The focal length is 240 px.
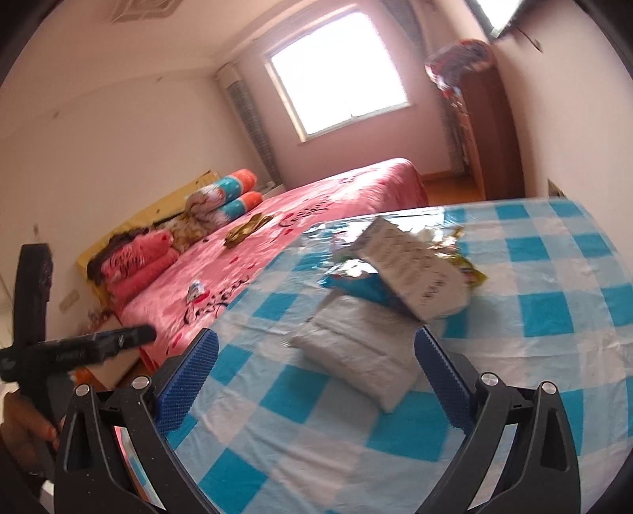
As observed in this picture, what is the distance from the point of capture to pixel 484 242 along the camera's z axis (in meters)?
0.273

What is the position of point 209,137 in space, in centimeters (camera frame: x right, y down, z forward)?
(-139.8, -159.3, 261.6)

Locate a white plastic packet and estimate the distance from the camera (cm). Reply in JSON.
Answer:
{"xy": [356, 352], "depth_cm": 19.4}

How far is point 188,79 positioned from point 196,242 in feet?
7.916

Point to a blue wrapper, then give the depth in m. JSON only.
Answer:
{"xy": [356, 289], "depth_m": 0.268}

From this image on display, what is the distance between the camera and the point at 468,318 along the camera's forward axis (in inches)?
7.68

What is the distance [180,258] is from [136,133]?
1648mm

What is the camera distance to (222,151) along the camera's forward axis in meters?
2.765

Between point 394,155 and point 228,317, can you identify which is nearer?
point 228,317

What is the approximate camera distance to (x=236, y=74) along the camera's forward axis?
2431mm

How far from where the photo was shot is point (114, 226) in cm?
169.3

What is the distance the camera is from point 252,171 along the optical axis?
310.4 centimetres

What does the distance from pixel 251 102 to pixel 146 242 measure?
2.340m

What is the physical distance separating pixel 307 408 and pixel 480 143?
160.3cm

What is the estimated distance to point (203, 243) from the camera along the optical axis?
1737mm

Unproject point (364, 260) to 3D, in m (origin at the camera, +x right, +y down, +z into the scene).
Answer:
(0.047, -0.001, 0.249)

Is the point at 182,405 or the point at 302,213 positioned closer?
the point at 182,405

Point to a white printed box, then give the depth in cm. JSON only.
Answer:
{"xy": [412, 269], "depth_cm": 21.6}

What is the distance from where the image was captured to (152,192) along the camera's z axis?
203.8 cm

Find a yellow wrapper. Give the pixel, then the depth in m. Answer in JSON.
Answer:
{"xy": [471, 273], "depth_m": 0.209}

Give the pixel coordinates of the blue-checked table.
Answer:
(554, 316)

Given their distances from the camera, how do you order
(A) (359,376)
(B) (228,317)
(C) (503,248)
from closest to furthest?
(A) (359,376), (C) (503,248), (B) (228,317)
